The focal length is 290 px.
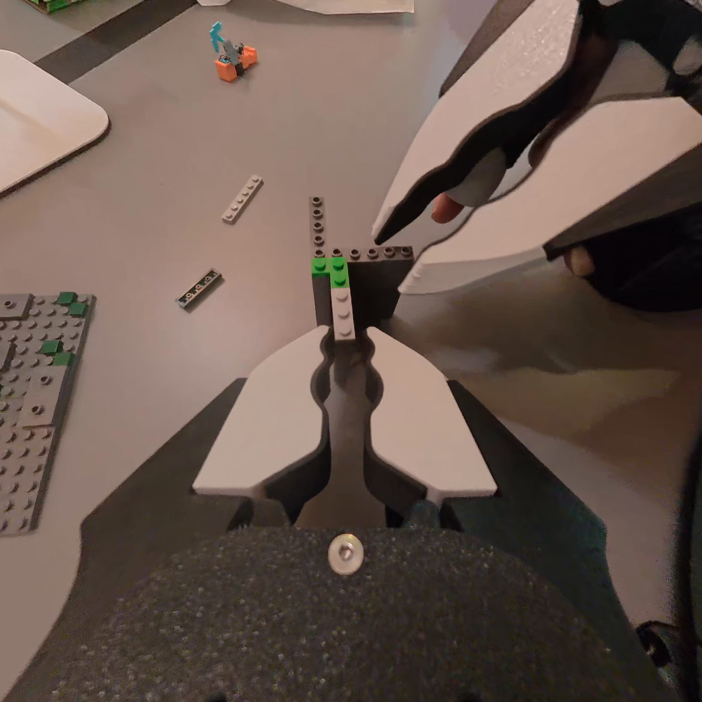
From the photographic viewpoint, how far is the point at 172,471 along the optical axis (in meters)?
0.065

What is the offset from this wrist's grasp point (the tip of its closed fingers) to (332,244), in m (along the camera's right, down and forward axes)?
(-0.013, -0.069, 0.072)

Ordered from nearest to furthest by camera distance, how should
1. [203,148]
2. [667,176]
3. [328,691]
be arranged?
1. [328,691]
2. [667,176]
3. [203,148]

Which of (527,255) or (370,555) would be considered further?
(527,255)

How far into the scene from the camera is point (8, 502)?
13.9 centimetres

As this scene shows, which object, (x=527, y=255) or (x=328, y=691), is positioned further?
(x=527, y=255)

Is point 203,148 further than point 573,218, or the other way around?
point 203,148

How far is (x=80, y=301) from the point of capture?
0.180 m

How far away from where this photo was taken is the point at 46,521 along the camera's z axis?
14.1cm

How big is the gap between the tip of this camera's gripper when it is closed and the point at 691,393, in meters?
0.226

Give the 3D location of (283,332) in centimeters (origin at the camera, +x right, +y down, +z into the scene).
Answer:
(-4.3, -1.1, 18.7)

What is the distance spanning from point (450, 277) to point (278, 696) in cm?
11.5

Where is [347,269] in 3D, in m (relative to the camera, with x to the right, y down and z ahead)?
(-0.002, -0.039, 0.140)

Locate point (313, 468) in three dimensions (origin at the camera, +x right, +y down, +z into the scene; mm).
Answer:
(-9, 28, 70)

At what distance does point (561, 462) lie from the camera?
0.167 m

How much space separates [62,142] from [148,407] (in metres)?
0.232

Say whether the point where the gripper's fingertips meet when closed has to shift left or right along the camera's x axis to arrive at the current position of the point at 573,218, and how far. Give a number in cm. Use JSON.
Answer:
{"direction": "right", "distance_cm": 6.7}

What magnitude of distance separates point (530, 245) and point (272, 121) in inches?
10.59

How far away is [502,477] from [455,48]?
1.483 feet

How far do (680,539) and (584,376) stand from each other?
0.093 metres

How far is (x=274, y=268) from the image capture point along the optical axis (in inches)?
8.02

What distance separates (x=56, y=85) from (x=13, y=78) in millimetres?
37

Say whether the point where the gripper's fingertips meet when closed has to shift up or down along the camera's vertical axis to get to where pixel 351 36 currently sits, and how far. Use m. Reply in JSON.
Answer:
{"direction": "up", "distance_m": 0.331}

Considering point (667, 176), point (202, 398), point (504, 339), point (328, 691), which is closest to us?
point (328, 691)

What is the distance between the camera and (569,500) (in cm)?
6.3

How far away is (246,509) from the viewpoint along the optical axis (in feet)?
0.199

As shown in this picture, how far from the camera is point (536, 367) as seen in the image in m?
0.188
